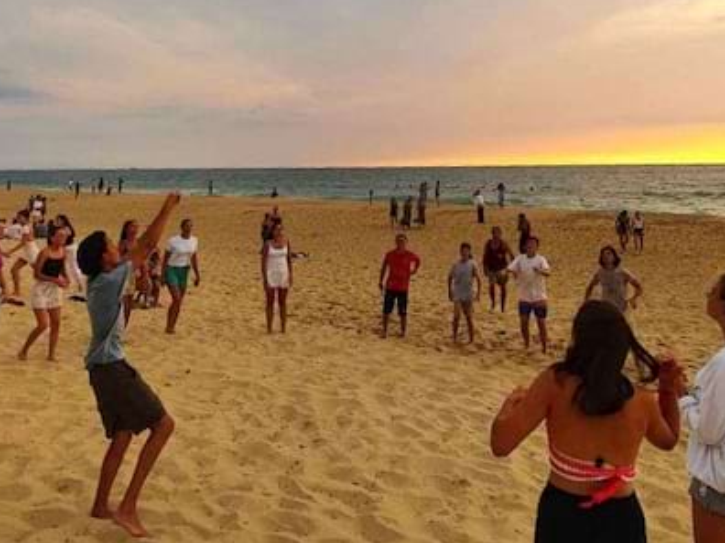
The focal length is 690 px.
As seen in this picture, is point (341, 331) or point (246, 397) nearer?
point (246, 397)

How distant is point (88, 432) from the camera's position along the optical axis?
600cm

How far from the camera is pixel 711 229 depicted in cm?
2784

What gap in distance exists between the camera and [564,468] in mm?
2323

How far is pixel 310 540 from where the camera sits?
13.7 feet

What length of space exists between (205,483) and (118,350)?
132 centimetres

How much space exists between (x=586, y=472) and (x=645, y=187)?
80.8m

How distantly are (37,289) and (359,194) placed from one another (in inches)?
2705

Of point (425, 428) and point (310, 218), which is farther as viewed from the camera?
point (310, 218)

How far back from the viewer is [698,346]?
1028 cm

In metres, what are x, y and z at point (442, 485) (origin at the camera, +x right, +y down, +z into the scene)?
(0.60, 1.60, 5.05)

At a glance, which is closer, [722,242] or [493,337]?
[493,337]

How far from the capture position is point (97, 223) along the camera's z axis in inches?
1415

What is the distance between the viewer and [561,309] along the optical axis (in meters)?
13.6

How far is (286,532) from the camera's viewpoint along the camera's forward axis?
426 centimetres

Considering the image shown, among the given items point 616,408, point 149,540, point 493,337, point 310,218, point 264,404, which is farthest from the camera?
point 310,218

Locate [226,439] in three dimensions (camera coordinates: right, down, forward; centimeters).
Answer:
(-117, 146, 591)

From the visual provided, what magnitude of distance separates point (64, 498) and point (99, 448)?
0.97 m

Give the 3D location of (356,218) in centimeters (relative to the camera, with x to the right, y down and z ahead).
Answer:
(-30, -265, 3525)

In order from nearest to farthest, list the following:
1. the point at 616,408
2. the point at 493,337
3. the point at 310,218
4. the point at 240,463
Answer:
the point at 616,408
the point at 240,463
the point at 493,337
the point at 310,218

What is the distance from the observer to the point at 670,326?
11.8 metres

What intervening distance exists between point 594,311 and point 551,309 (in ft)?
38.2

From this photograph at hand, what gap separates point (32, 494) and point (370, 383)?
3875 mm
